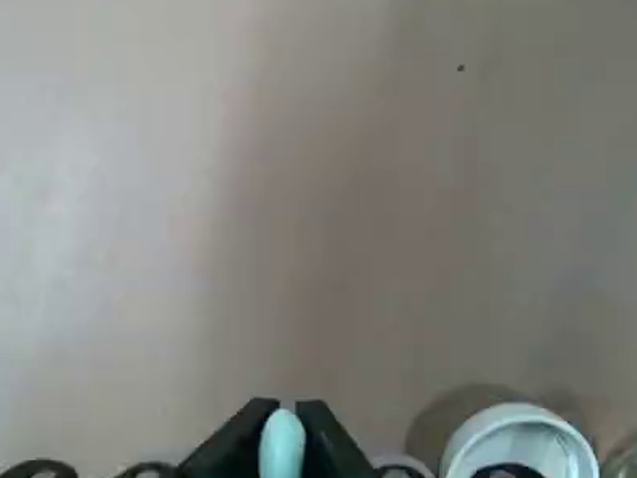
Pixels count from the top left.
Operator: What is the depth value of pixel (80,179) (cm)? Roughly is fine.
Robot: About 30 centimeters
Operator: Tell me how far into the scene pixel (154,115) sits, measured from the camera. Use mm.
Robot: About 296 millimeters
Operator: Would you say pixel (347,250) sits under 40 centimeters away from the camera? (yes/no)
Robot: Yes
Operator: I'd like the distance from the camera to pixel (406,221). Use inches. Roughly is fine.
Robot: About 12 inches
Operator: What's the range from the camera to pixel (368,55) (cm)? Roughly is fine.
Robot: About 30 centimeters
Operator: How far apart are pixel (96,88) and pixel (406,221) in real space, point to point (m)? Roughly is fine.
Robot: About 0.16 meters
